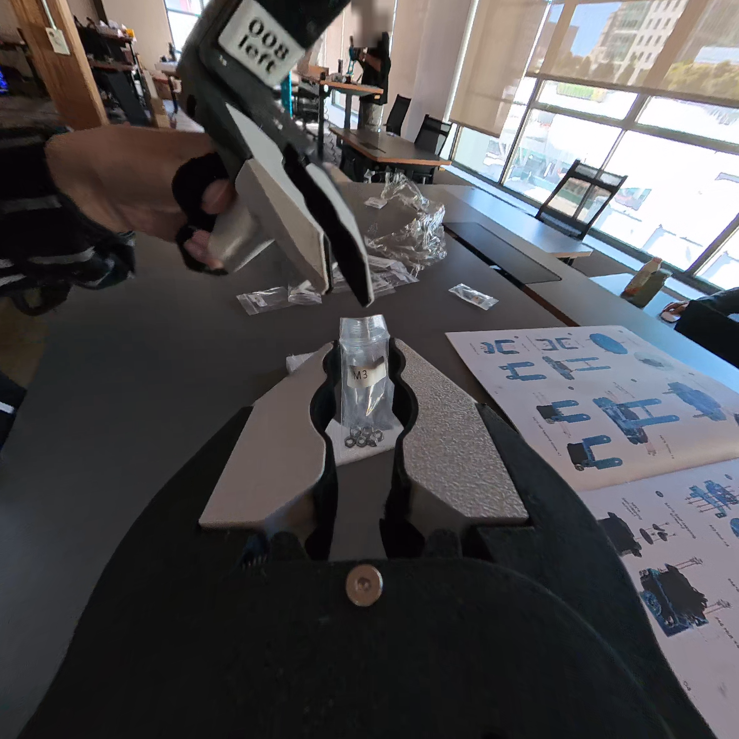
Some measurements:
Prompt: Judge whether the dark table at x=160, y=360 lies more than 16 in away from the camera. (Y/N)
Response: N

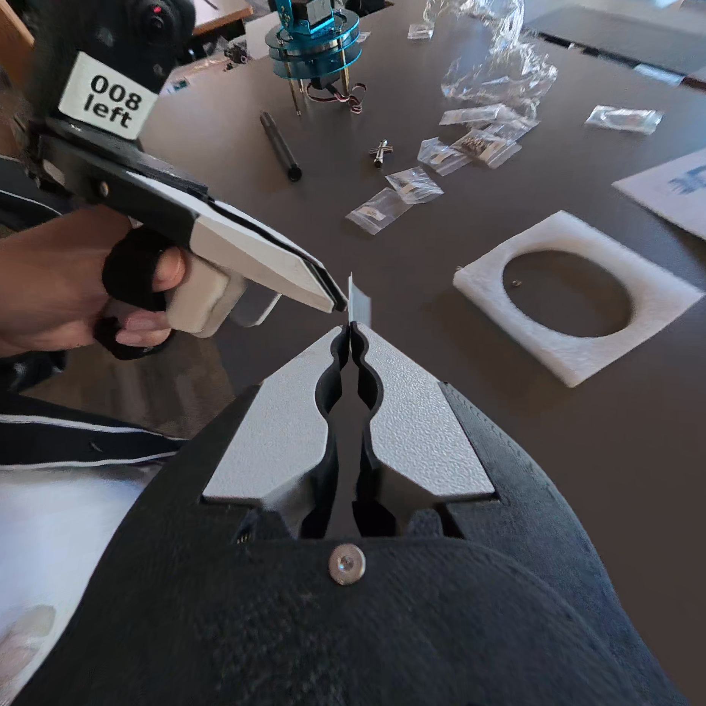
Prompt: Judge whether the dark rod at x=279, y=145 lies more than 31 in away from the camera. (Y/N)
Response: N

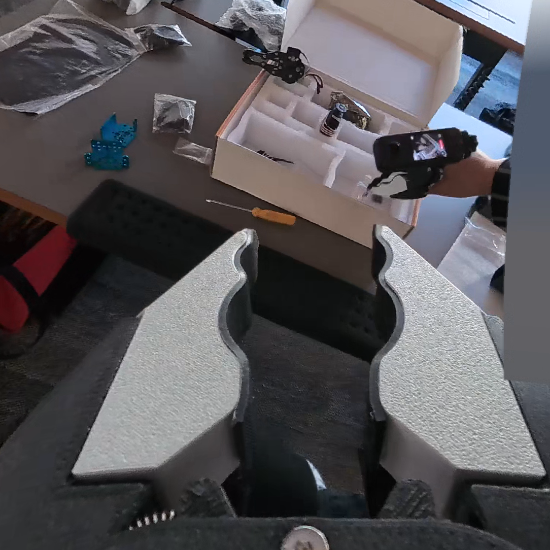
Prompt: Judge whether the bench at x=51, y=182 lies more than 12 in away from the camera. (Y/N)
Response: Y

